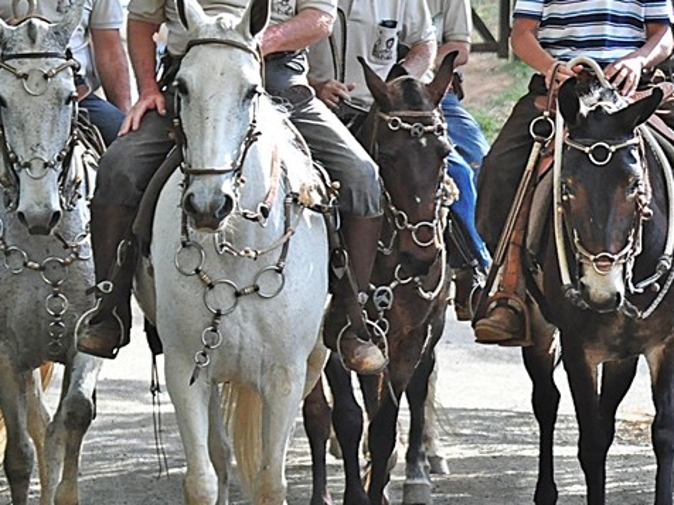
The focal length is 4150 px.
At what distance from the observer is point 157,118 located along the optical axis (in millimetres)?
17179

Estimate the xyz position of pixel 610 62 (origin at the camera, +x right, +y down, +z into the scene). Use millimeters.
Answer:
(1251, -867, 18939)

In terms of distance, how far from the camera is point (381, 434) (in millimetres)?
19908

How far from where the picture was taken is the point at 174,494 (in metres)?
22.7

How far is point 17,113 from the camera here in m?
17.0

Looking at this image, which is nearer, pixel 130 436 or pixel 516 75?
pixel 130 436

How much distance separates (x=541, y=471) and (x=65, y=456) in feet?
7.85

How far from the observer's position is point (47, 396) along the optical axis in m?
28.5

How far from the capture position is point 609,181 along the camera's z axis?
17.5 m

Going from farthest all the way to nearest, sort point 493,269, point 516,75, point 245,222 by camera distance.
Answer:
point 516,75 → point 493,269 → point 245,222

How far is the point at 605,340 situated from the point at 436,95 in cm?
188

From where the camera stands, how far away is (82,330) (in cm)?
1711

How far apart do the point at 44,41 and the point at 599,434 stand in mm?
3098

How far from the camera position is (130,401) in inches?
1152

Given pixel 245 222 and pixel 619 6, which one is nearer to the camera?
pixel 245 222

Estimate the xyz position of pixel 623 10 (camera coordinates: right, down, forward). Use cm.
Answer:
(135, -114, 1947)

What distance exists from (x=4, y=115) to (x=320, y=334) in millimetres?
1657

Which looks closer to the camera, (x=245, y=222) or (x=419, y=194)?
(x=245, y=222)

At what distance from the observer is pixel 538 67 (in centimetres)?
1889

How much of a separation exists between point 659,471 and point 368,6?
4.74 metres

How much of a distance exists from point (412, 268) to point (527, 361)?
720mm

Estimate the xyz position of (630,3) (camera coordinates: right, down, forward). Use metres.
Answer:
(1.38, -1.17, 19.48)

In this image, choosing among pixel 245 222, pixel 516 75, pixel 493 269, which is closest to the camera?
pixel 245 222
